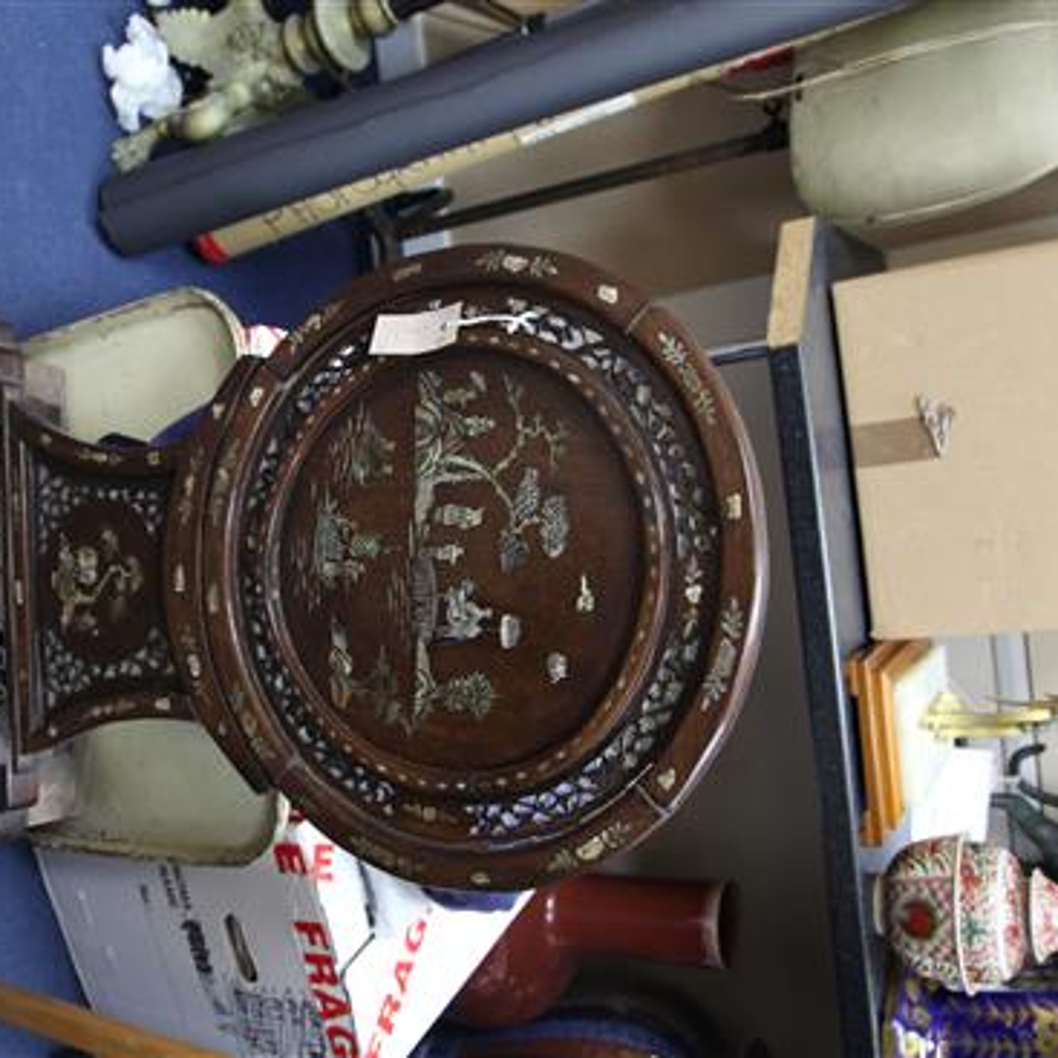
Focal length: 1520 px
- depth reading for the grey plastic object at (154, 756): 1.18 m
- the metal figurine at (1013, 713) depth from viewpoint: 1.42 m
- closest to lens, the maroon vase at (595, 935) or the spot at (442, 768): The spot at (442, 768)
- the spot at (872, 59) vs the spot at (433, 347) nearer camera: The spot at (433, 347)
